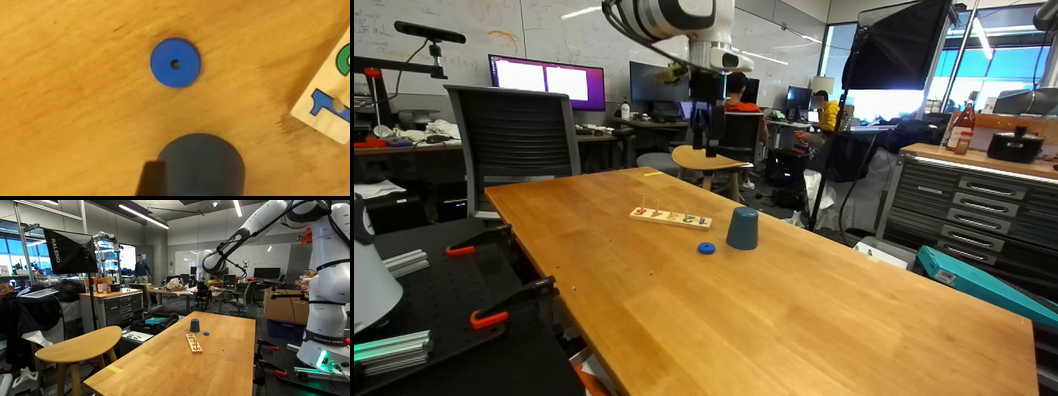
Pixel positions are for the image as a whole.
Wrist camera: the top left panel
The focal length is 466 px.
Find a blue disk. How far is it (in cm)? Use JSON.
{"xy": [164, 63], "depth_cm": 35.3}
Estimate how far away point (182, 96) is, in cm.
36.6
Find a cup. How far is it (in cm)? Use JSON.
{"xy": [207, 182], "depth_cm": 33.4}
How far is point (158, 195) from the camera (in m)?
0.132
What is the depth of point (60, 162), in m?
0.390
